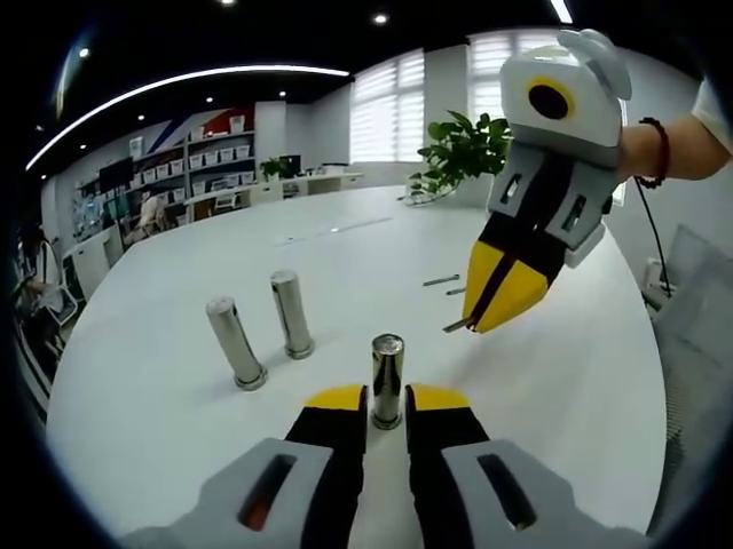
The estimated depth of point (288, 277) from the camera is 15.1 centimeters.
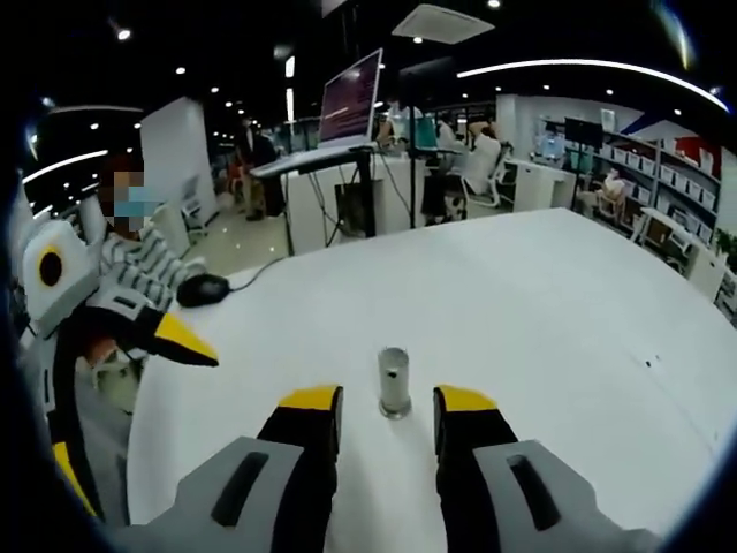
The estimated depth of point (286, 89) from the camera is 361.7 centimeters.
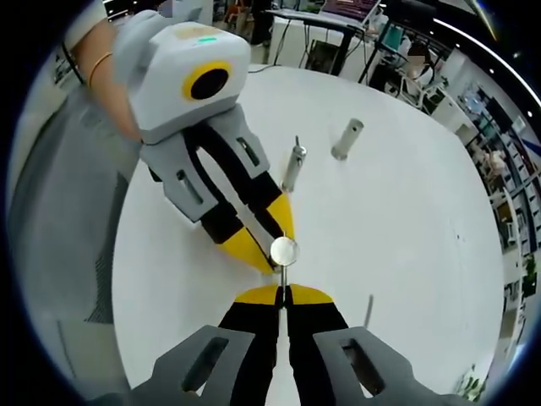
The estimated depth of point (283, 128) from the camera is 25.7 centimeters.
